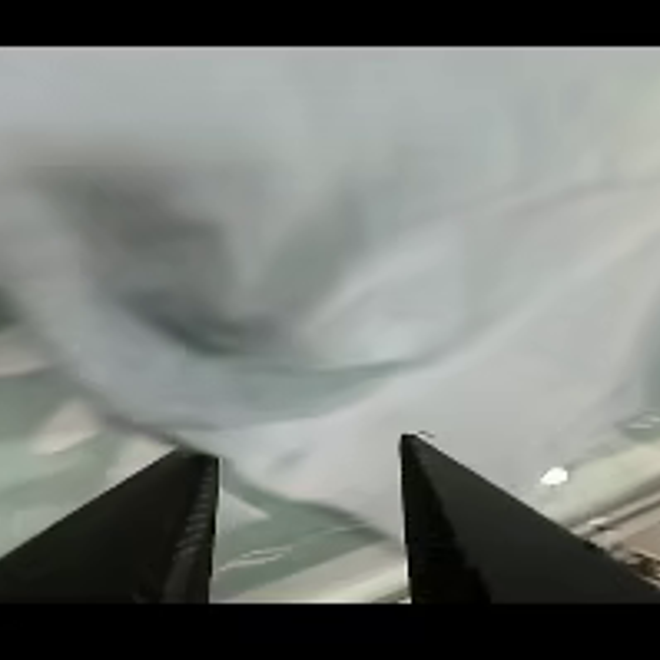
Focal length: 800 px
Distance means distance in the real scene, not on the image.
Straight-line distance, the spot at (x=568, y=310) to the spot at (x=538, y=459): 8.4 centimetres.
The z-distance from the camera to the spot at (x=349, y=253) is 16.7 centimetres.
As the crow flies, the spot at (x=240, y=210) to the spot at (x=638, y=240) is 13.0 centimetres.
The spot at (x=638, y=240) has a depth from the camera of 22.5 centimetres.
